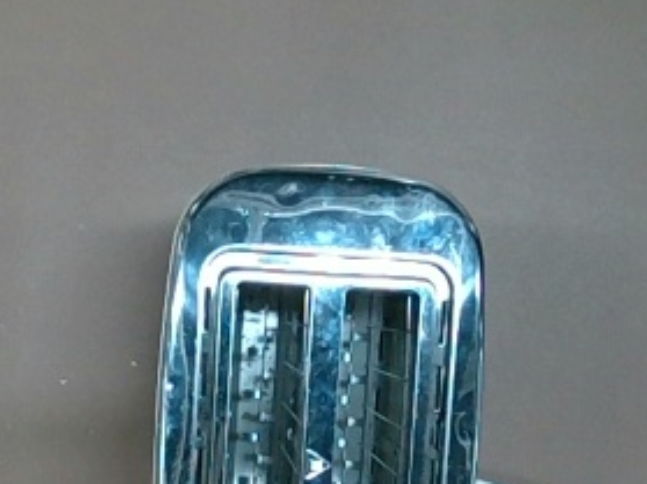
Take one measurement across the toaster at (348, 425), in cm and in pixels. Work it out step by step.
True span ≈ 15.4 cm
Edge pixels: (159, 416), (476, 432)
Apparent span = √((476 − 159)² + (432 − 416)²) = 317 px
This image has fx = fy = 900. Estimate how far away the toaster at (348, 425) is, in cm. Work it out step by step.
Distance = focal length × true span / apparent span = 900 × 15.4 / 317 = 43.7 cm
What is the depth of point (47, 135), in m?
0.601
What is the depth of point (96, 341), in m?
0.608
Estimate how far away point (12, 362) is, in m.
0.607
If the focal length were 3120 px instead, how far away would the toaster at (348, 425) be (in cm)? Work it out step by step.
Distance = focal length × true span / apparent span = 3120 × 15.4 / 317 = 151.6 cm
